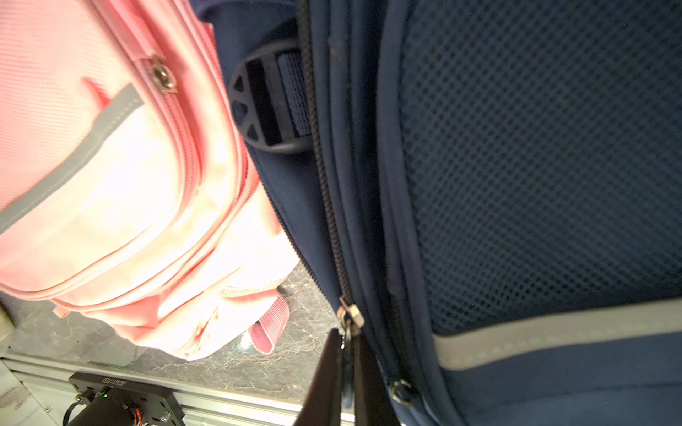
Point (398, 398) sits 8.5 cm from the camera.
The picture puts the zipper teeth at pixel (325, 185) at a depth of 8.2 cm.
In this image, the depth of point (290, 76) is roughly 8.2 cm.
